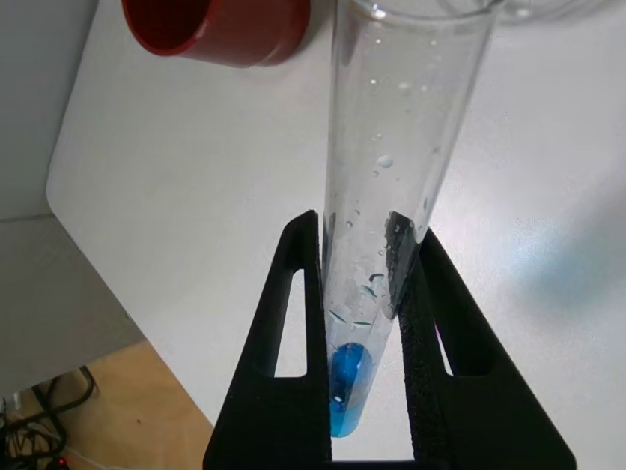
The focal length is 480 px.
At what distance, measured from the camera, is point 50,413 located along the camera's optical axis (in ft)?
7.997

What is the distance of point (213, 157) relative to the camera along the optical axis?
389 mm

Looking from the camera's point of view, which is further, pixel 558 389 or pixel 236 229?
pixel 236 229

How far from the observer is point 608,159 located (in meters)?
0.236

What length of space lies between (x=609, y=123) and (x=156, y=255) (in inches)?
14.47

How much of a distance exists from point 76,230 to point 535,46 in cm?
46.7

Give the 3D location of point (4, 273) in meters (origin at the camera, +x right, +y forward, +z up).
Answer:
(-0.381, 0.594, -0.048)

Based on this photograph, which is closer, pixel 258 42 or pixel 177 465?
pixel 258 42

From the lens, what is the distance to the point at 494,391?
0.077 meters

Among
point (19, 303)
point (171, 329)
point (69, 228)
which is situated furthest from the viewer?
point (19, 303)

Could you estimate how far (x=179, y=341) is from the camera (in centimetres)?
44.5

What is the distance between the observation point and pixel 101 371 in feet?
6.999

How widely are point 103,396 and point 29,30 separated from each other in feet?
6.781

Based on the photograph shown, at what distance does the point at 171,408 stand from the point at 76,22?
5.584 feet

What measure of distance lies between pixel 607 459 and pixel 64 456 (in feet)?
9.176

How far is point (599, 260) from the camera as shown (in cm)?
24.4

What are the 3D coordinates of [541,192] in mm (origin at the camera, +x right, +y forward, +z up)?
(121, 256, 23)

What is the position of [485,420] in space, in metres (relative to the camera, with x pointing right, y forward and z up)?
(0.026, 0.072, -0.028)

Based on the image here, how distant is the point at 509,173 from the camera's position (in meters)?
0.263

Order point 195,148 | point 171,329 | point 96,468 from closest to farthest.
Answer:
point 195,148 → point 171,329 → point 96,468

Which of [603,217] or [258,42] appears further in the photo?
[258,42]

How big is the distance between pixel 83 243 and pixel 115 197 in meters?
0.083

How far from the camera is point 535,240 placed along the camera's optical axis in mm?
260
